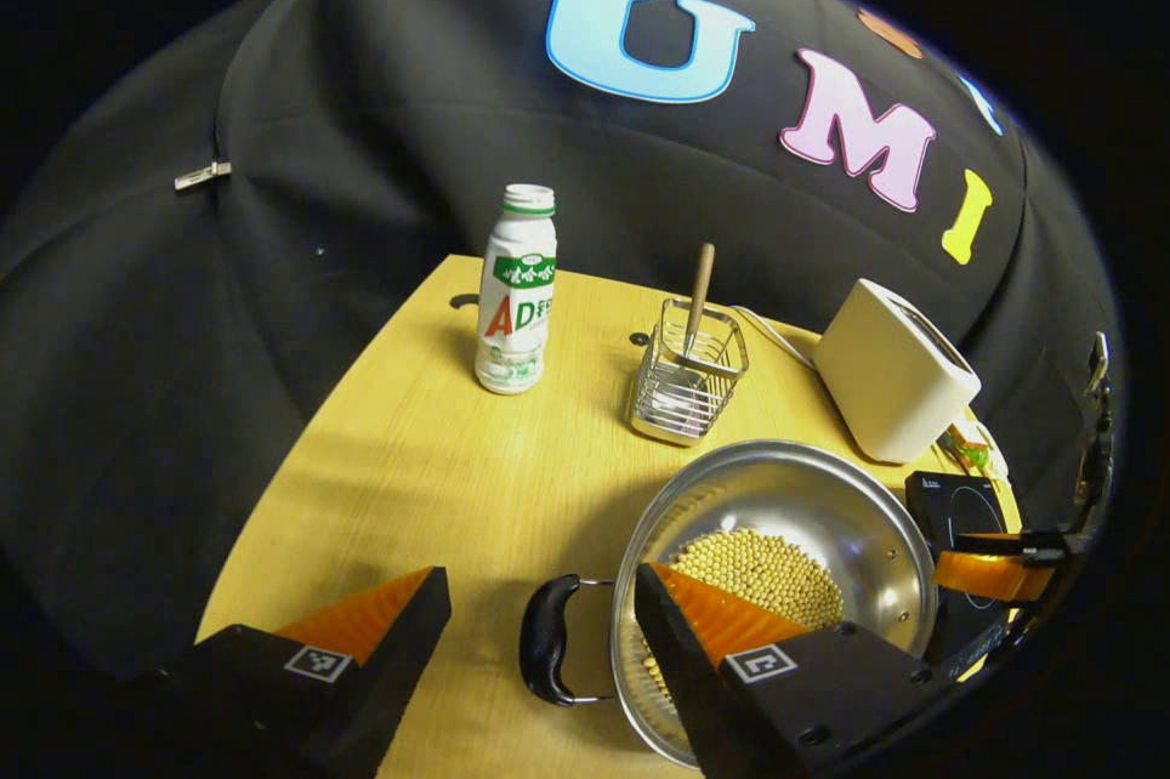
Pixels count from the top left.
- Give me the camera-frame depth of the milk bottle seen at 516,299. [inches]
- It's 11.0 inches away.
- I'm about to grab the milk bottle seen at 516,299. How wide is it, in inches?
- 2.2 inches wide.
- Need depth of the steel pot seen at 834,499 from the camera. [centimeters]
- It's roughly 25.3 centimeters from the lens.
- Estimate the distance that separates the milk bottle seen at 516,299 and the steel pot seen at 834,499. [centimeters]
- Straight line: 31.7 centimeters.
